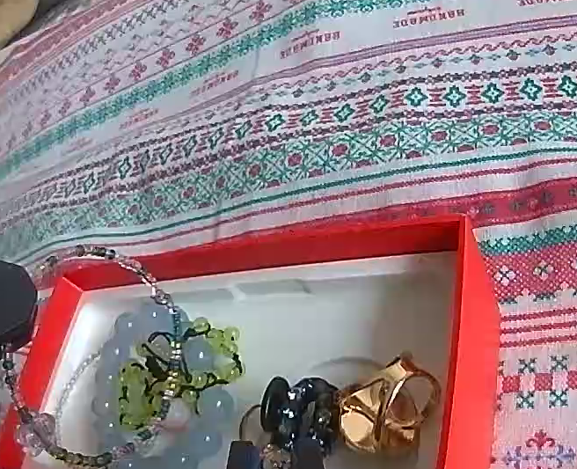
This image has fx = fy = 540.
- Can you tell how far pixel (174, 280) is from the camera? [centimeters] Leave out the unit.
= 20.8
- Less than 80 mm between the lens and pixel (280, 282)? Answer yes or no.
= no
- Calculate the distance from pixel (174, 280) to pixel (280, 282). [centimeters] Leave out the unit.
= 4.9
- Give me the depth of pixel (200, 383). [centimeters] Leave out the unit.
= 16.8
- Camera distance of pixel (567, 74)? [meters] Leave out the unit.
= 0.221
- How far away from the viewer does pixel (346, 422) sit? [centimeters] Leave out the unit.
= 13.7
